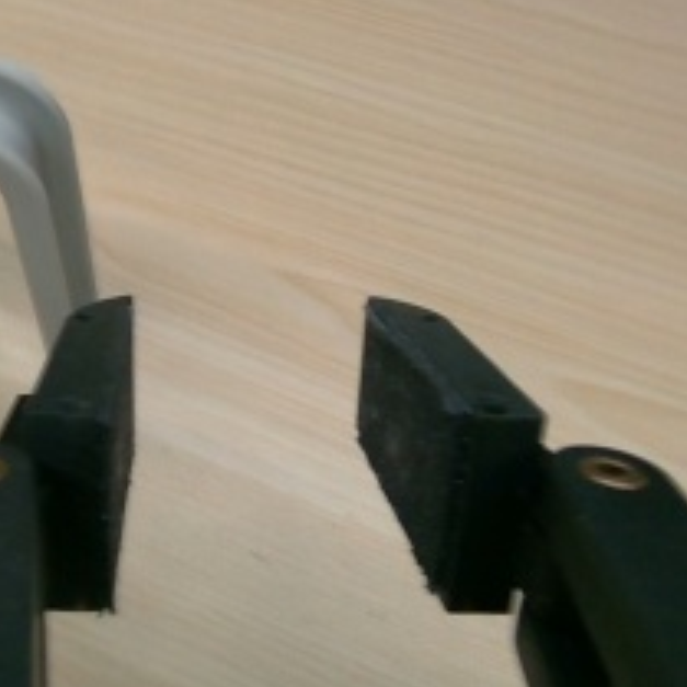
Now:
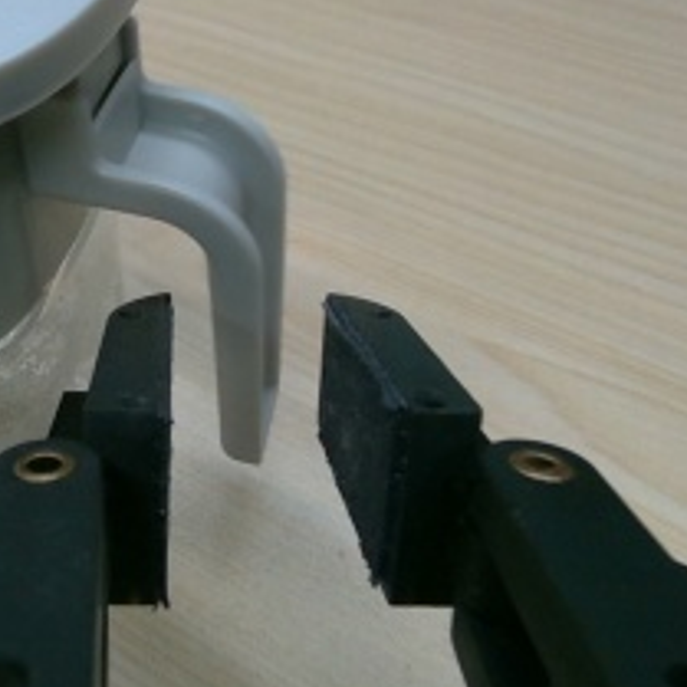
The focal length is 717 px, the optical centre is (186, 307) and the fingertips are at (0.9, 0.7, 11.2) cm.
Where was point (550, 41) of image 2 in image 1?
[354, 10]
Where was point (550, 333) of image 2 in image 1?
[346, 261]
